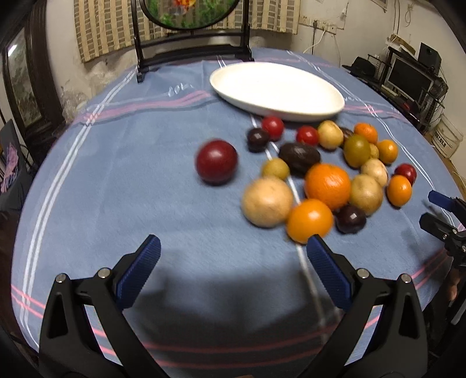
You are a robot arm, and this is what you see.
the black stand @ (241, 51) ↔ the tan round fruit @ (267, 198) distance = 22.0 inches
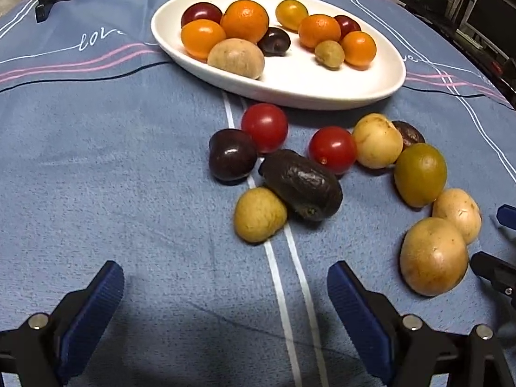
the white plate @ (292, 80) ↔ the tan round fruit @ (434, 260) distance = 7.1 inches
